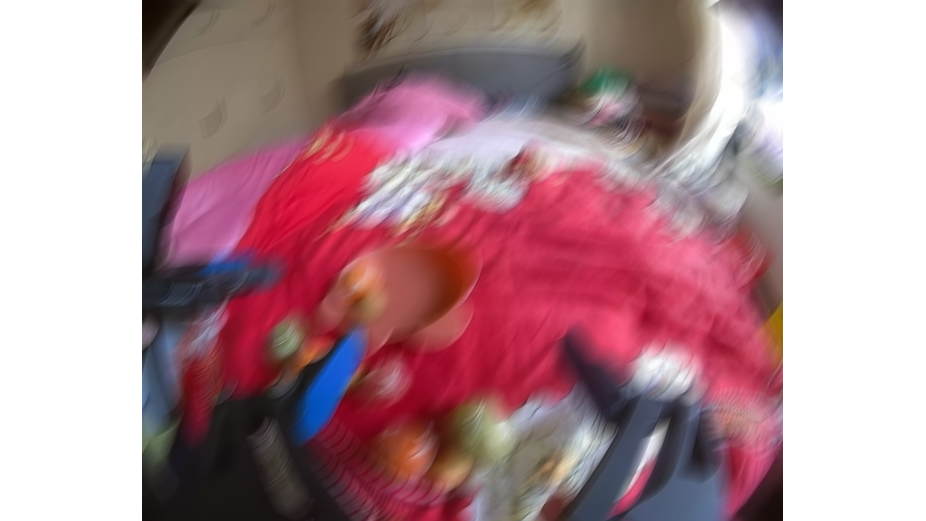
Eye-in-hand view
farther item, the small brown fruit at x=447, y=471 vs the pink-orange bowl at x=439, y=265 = pink-orange bowl
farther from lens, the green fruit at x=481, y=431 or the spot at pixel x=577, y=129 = spot at pixel x=577, y=129
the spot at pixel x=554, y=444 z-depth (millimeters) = 122
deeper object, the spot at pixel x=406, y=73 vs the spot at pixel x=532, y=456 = spot at pixel x=406, y=73
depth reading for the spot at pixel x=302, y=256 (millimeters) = 311
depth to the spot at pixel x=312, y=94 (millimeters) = 1846
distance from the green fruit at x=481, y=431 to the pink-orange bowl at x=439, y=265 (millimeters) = 182
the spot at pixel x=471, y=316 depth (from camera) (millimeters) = 217
